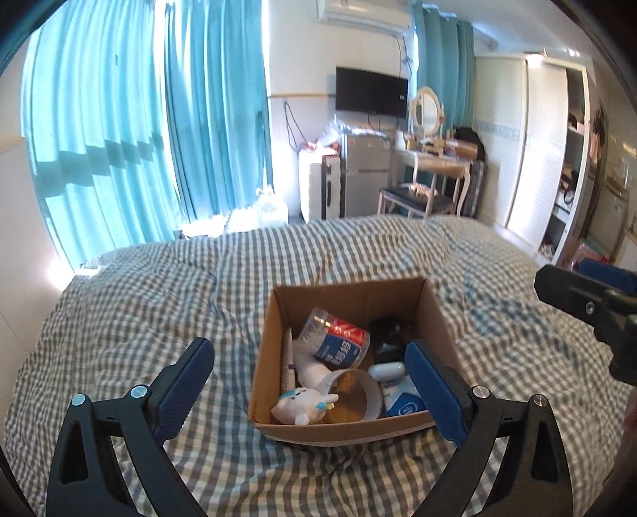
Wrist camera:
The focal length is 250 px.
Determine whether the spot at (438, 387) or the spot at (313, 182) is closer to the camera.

spot at (438, 387)

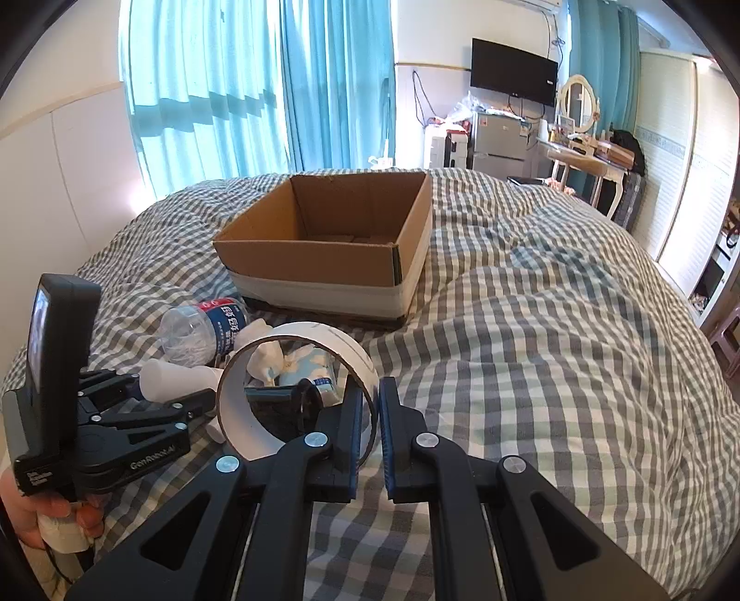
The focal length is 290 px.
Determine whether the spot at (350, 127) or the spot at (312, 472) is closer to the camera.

spot at (312, 472)

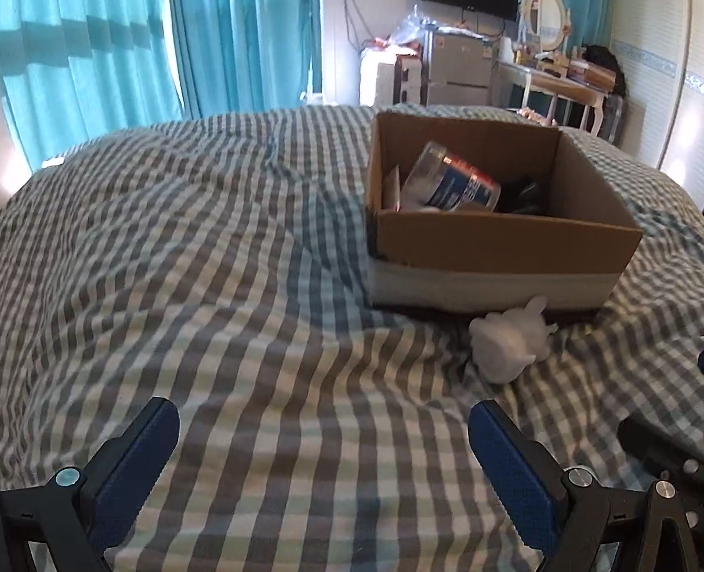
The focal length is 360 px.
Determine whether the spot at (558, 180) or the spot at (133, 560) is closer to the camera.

spot at (133, 560)

